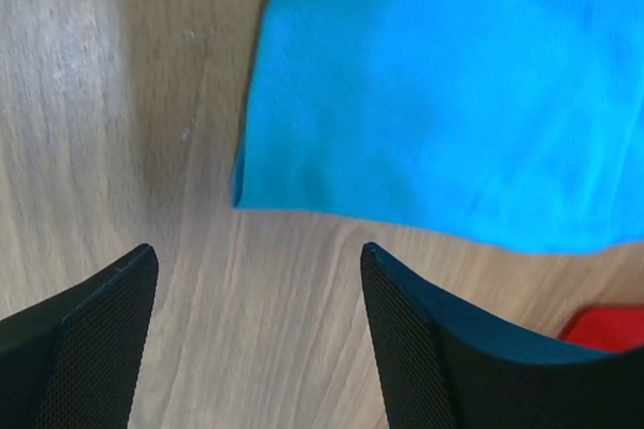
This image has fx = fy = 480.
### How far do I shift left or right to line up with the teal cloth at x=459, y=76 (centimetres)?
6.2 cm to the right

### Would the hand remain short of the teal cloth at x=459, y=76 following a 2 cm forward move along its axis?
Yes

